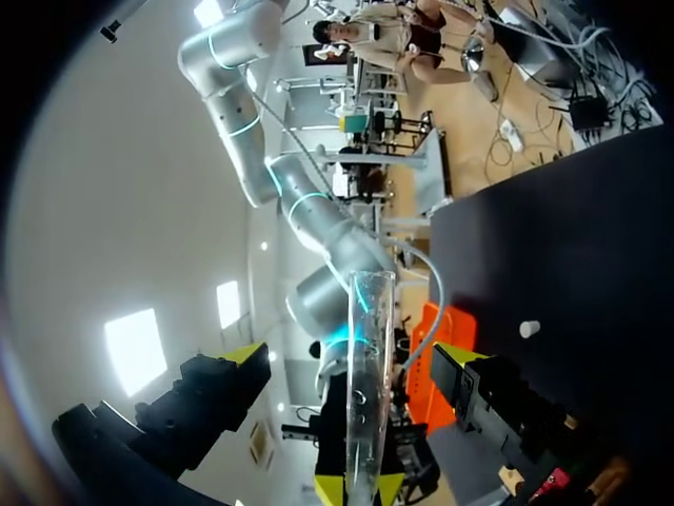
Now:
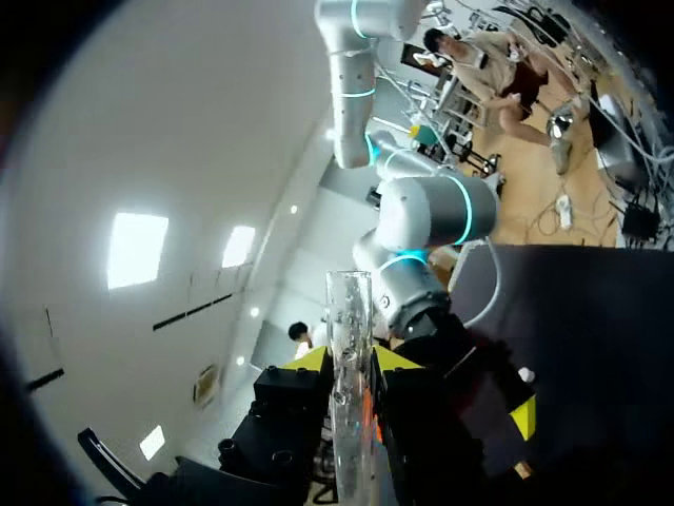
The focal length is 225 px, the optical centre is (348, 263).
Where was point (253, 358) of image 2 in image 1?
[291, 400]
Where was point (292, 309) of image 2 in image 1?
[304, 337]
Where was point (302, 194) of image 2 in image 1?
[267, 229]
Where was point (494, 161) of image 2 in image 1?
[427, 119]
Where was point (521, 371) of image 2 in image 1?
[522, 328]
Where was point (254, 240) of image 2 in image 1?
[240, 291]
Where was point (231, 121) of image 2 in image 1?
[170, 192]
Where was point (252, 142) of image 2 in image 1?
[198, 203]
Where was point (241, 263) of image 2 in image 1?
[238, 317]
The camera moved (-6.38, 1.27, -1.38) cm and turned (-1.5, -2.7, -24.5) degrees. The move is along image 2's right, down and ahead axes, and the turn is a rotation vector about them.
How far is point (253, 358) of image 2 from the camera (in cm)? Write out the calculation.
Same point in image 1: (291, 400)
Lens distortion: too large to triangulate
Estimated depth ≈ 548.6 cm
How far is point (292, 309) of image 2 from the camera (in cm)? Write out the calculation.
Same point in image 1: (304, 337)
Lens distortion: small
With the camera's turn undone = (304, 337) rotated by (1.5, 2.7, 24.5) degrees = (290, 308)
Disparity in x = 290 - 292 = -2 px, too small to triangulate
Estimated depth ≈ 535.9 cm
